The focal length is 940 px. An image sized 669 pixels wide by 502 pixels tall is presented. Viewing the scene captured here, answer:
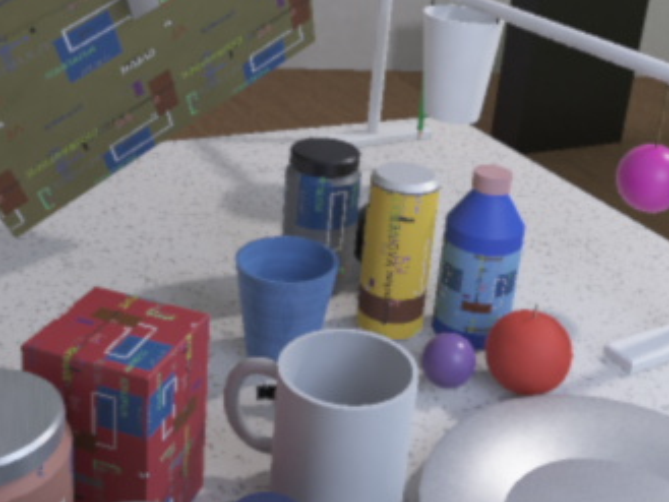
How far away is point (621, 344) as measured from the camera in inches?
29.30

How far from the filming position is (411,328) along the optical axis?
74.1 cm

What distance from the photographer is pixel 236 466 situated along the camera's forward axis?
607 millimetres

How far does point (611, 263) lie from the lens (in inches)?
35.37

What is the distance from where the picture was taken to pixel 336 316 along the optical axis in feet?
2.543

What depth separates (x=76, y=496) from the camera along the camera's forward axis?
0.526 m

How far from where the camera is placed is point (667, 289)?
0.859 meters

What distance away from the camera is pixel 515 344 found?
66.5cm

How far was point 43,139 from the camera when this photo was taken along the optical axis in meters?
0.691
